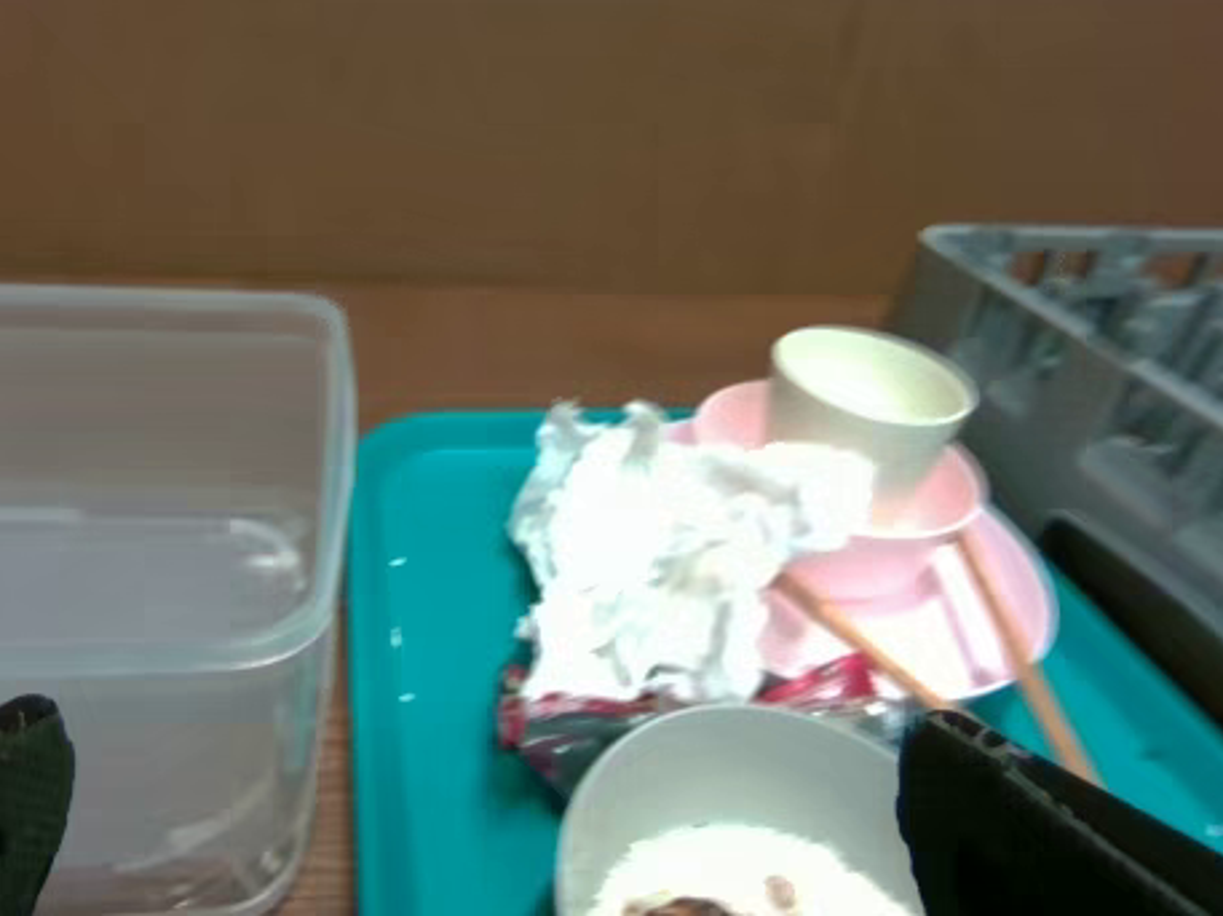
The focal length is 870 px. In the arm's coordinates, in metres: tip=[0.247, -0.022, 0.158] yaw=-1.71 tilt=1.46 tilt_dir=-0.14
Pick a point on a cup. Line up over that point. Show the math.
Cup: pixel (876, 397)
Going straight down, the gripper lands: below the image
Error right in the image ≈ 0.161 m
Error up in the image ≈ 0.238 m
Image right, in the arm's axes = (cos(yaw), sin(yaw)) = (cos(-1.71), sin(-1.71)) = (-0.139, -0.990)
Image up, in the arm's axes = (-sin(yaw), cos(yaw)) = (0.990, -0.139)
Move = error right × image right + error up × image up = 0.161 × (-0.139, -0.990) + 0.238 × (0.990, -0.139) = (0.213, -0.192) m
Goal = tip + move = (0.247, -0.022) + (0.213, -0.192) = (0.460, -0.214) m
Length of the move = √(0.213² + (-0.192)²) = 0.287 m
Lined up already (within 0.02 m)? 0.287 ≥ 0.02, so no
